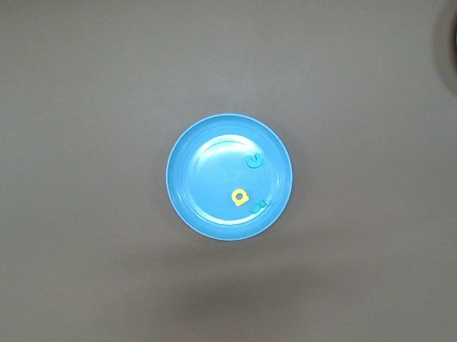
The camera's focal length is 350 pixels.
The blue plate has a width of 19.8 centimetres.
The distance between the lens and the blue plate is 55.8 centimetres.
